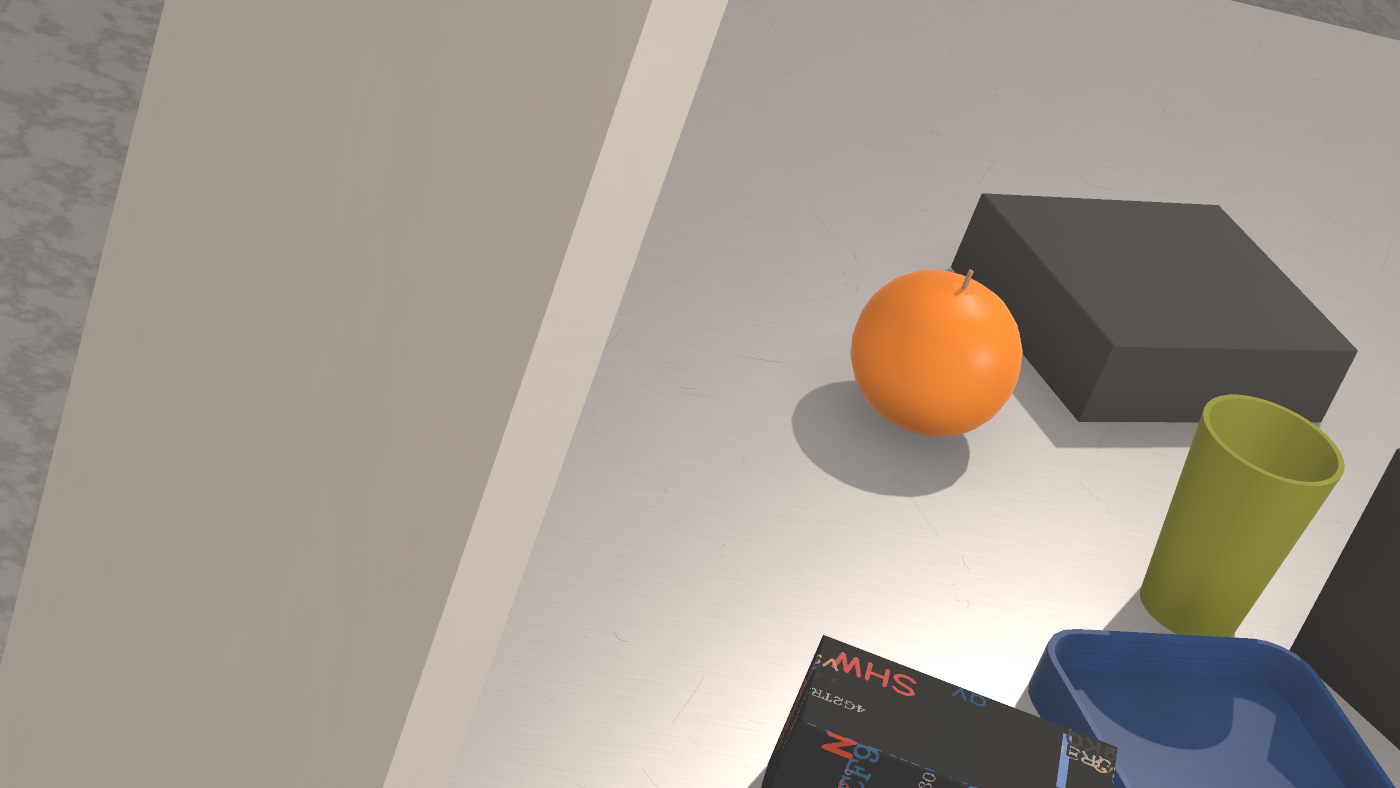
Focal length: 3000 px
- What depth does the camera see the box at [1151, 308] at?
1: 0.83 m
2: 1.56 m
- 2
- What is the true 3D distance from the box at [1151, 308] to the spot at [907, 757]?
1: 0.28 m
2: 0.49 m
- 2
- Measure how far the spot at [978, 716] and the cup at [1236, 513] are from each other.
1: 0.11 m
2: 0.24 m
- 2
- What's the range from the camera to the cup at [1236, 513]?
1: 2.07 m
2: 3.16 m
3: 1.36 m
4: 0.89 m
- 3
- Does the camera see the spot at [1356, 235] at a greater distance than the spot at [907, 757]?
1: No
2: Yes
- 2
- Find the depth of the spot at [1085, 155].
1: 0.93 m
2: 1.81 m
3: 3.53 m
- 2
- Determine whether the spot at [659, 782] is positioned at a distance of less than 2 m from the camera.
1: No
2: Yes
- 2
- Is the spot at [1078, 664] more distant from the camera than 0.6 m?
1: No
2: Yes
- 2
